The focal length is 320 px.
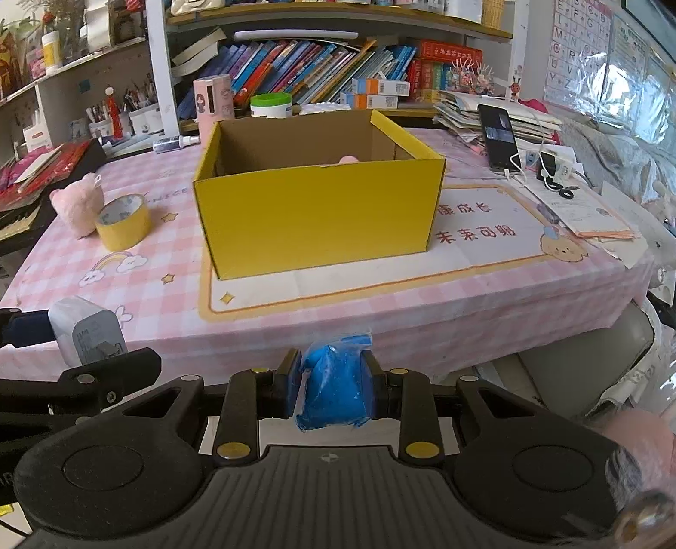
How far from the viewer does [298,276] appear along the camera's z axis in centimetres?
34.1

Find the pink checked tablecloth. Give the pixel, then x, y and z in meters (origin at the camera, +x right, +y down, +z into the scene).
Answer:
[145,292], at (-0.215, 0.019, 0.316)

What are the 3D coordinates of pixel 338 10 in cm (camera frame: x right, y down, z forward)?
(0.9, -64.4, 58.6)

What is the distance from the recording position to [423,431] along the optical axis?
0.063m

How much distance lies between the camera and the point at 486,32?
2.086ft

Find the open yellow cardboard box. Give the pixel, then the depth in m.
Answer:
(318, 219), 0.309 m

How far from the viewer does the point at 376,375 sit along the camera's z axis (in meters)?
0.099

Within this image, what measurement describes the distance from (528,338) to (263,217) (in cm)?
41.6

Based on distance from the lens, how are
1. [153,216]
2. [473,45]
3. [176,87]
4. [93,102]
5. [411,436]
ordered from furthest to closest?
[473,45], [93,102], [176,87], [153,216], [411,436]

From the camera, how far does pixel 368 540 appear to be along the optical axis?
0.035m

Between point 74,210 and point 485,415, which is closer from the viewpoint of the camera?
point 485,415

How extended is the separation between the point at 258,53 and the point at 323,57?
0.167 meters

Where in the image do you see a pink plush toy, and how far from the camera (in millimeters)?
[79, 208], 333 millimeters

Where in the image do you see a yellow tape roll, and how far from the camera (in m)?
(123, 226), 0.354 m

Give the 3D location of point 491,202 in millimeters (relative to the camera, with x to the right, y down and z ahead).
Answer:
(259, -122, 489)

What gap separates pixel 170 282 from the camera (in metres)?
0.328

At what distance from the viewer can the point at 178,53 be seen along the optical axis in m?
0.600

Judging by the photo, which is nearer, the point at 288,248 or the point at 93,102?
the point at 288,248

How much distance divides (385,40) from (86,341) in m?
0.976

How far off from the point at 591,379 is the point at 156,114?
1481 mm

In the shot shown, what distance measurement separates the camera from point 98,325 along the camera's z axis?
0.365 feet
